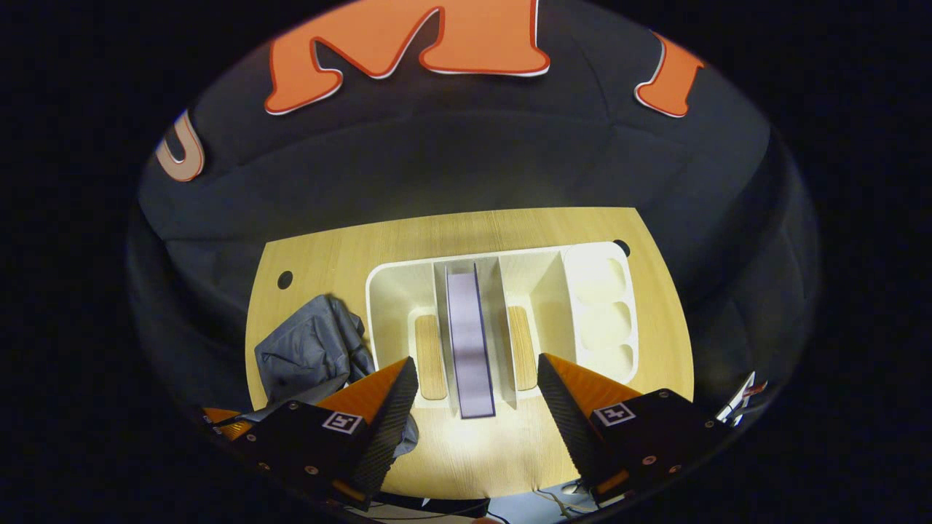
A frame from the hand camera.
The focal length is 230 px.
**Does a 60 mm opening suffice to grasp the book at (469,341) across its width?**
yes

**Find which of the bookshelf at (393,281) and the table at (466,232) lies farther from the camera.**
the table

**What distance is there between the book at (469,341) and the table at (466,232), in mm? No need to be exact.**
about 370 mm

**I need to know which of the schoolbag at (309,350) and the book at (469,341) is farther from the camera.**
the schoolbag

